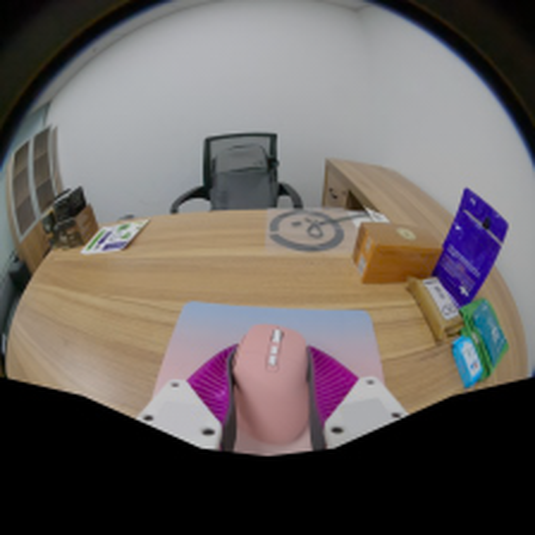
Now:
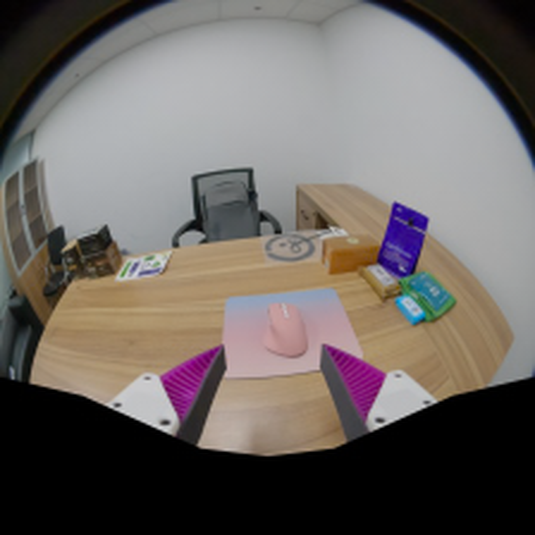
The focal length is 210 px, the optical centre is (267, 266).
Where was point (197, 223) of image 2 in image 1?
[204, 190]
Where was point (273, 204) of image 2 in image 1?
[298, 175]
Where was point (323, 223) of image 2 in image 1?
[357, 204]
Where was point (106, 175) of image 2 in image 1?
[117, 137]
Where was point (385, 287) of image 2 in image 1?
[446, 323]
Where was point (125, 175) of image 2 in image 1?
[137, 137]
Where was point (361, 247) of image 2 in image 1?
[417, 247]
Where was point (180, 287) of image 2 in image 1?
[135, 272]
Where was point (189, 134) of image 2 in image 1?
[209, 96]
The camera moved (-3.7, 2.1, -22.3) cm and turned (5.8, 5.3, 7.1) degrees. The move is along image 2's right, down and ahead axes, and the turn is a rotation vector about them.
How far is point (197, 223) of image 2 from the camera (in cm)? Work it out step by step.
Same point in image 1: (204, 190)
Lens distortion: too large to triangulate
Estimated depth ≈ 130.8 cm
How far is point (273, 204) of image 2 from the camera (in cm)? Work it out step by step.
Same point in image 1: (298, 175)
Lens distortion: too large to triangulate
Estimated depth ≈ 183.8 cm
